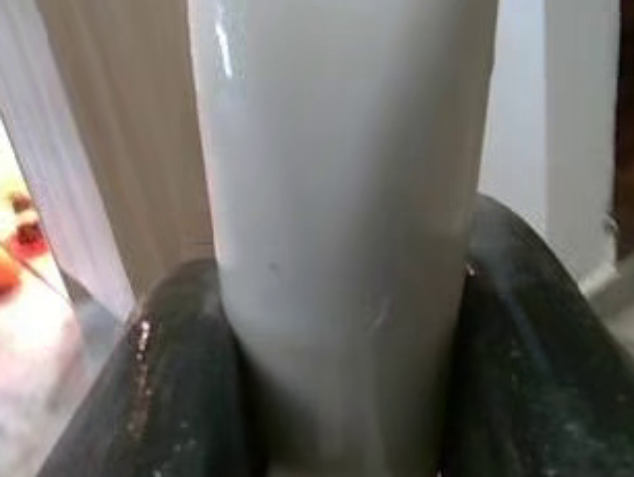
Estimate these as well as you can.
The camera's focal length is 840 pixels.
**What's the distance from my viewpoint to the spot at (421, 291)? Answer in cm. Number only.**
6.6

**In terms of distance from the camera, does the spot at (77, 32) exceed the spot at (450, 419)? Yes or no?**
Yes.

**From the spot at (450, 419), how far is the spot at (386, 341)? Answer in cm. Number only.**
1.0

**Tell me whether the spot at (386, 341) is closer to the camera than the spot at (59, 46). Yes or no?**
Yes.

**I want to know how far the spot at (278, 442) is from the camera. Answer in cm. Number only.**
7.3

